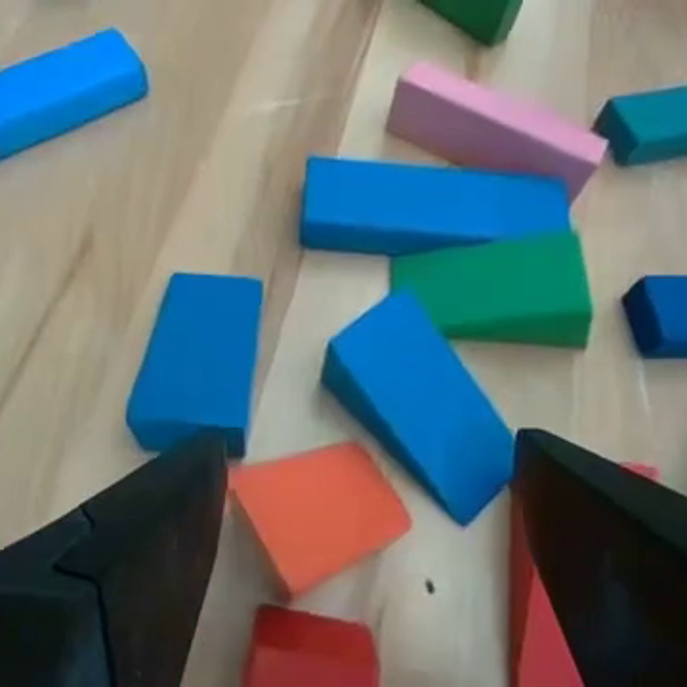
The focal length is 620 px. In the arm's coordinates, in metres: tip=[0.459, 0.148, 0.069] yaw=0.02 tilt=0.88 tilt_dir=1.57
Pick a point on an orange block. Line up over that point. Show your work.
Orange block: at (319, 514)
Going straight down, the gripper lands at: (352, 517)
Gap right in the picture ≈ -0.008 m
Gap up in the picture ≈ -0.001 m
Picture right, in the arm's axes = (cos(yaw), sin(yaw)) = (cos(0.02), sin(0.02)) = (1.000, 0.020)
Picture up, in the arm's axes = (-sin(yaw), cos(yaw)) = (-0.020, 1.000)
Move = gap right * picture right + gap up * picture up = -0.008 * (1.000, 0.020) + (-0.001) * (-0.020, 1.000) = (-0.008, -0.001) m
Goal = tip + move = (0.459, 0.148) + (-0.008, -0.001) = (0.451, 0.147) m
Distance to move = sqrt((-0.008)^2 + (-0.001)^2) = 0.008 m
Lined up already (within 0.02 m)? 0.008 < 0.02, so yes
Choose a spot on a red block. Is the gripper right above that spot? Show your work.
Red block: at (310, 647)
Going straight down, the gripper lands at: (352, 517)
Gap right in the picture ≈ -0.011 m
Gap up in the picture ≈ -0.029 m
Picture right, in the arm's axes = (cos(yaw), sin(yaw)) = (cos(0.02), sin(0.02)) = (1.000, 0.020)
Picture up, in the arm's axes = (-sin(yaw), cos(yaw)) = (-0.020, 1.000)
Move = gap right * picture right + gap up * picture up = -0.011 * (1.000, 0.020) + (-0.029) * (-0.020, 1.000) = (-0.010, -0.029) m
Goal = tip + move = (0.459, 0.148) + (-0.010, -0.029) = (0.449, 0.119) m
Distance to move = sqrt((-0.010)^2 + (-0.029)^2) = 0.031 m
Lined up (within 0.02 m)? 0.031 >= 0.02, so no
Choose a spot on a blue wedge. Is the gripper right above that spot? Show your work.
Blue wedge: at (420, 405)
Going straight down, the gripper lands at: (352, 517)
Gap right in the picture ≈ 0.020 m
Gap up in the picture ≈ 0.033 m
Picture right, in the arm's axes = (cos(yaw), sin(yaw)) = (cos(0.02), sin(0.02)) = (1.000, 0.020)
Picture up, in the arm's axes = (-sin(yaw), cos(yaw)) = (-0.020, 1.000)
Move = gap right * picture right + gap up * picture up = 0.020 * (1.000, 0.020) + 0.033 * (-0.020, 1.000) = (0.019, 0.033) m
Goal = tip + move = (0.459, 0.148) + (0.019, 0.033) = (0.478, 0.181) m
Distance to move = sqrt(0.019^2 + 0.033^2) = 0.038 m
Lined up (within 0.02 m)? 0.038 >= 0.02, so no
